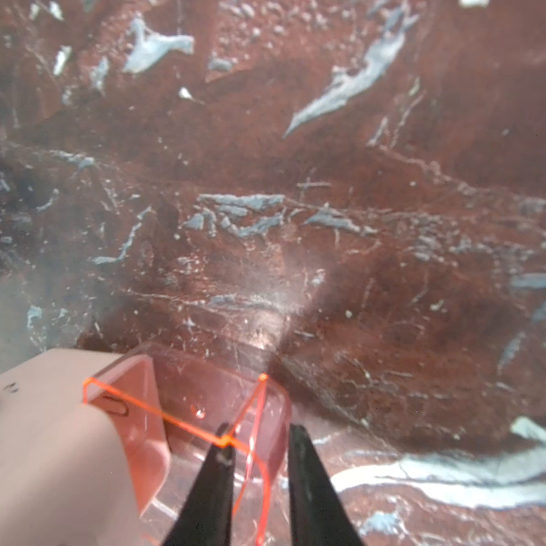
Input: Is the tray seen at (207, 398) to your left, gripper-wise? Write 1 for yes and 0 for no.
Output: 1
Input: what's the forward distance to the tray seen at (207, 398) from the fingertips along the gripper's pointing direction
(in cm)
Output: 2.1
